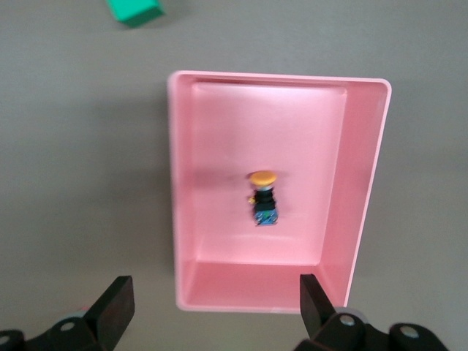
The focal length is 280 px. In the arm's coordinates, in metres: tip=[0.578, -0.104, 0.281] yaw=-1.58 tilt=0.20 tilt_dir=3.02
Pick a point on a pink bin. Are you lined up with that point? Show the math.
Pink bin: at (311, 129)
Going straight down, the gripper lands at: (230, 157)
Gap right in the picture ≈ 0.120 m
Gap up in the picture ≈ 0.042 m
Picture right, in the arm's axes = (cos(yaw), sin(yaw)) = (cos(-1.58), sin(-1.58)) = (-0.009, -1.000)
Picture up, in the arm's axes = (-sin(yaw), cos(yaw)) = (1.000, -0.009)
Move = gap right × picture right + gap up × picture up = 0.120 × (-0.009, -1.000) + 0.042 × (1.000, -0.009) = (0.041, -0.120) m
New position = tip + move = (0.578, -0.104) + (0.041, -0.120) = (0.619, -0.224) m
Length of the move = √(0.041² + (-0.120)²) = 0.127 m
Lined up (within 0.02 m)? 0.127 ≥ 0.02, so no
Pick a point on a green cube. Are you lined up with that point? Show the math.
Green cube: at (132, 12)
Going straight down, the gripper lands at: (230, 157)
Gap right in the picture ≈ -0.110 m
Gap up in the picture ≈ 0.189 m
Picture right, in the arm's axes = (cos(yaw), sin(yaw)) = (cos(-1.58), sin(-1.58)) = (-0.009, -1.000)
Picture up, in the arm's axes = (-sin(yaw), cos(yaw)) = (1.000, -0.009)
Move = gap right × picture right + gap up × picture up = -0.110 × (-0.009, -1.000) + 0.189 × (1.000, -0.009) = (0.190, 0.108) m
New position = tip + move = (0.578, -0.104) + (0.190, 0.108) = (0.768, 0.004) m
Length of the move = √(0.190² + 0.108²) = 0.219 m
Lined up (within 0.02 m)? 0.219 ≥ 0.02, so no
